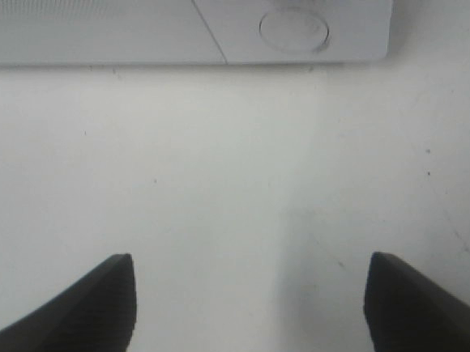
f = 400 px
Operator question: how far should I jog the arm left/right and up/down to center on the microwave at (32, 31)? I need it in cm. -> 12.8 cm to the left and 6.7 cm up, then it's aligned.
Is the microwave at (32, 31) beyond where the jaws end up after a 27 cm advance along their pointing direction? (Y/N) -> N.
